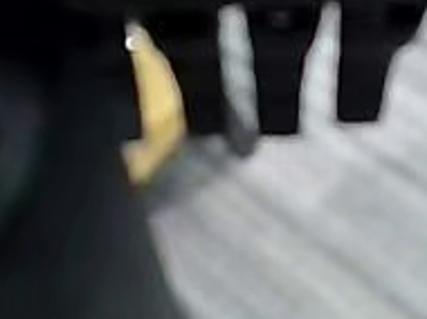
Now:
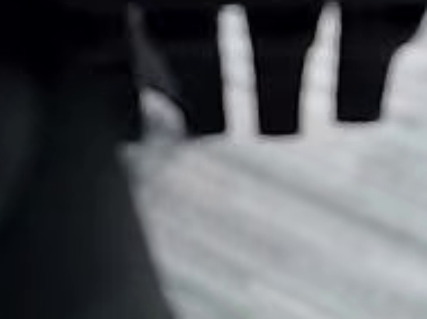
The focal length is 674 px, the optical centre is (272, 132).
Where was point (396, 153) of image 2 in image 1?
out of view
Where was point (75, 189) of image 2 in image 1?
on the gripper
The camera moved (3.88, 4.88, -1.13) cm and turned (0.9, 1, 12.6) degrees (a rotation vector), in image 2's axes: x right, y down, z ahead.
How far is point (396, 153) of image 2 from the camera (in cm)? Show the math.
In image 1: out of view, so can't triangulate
Estimated depth ≈ 61.7 cm
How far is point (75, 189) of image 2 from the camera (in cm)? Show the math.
In image 1: it moves with the camera, so can't triangulate
Estimated depth ≈ 8.0 cm
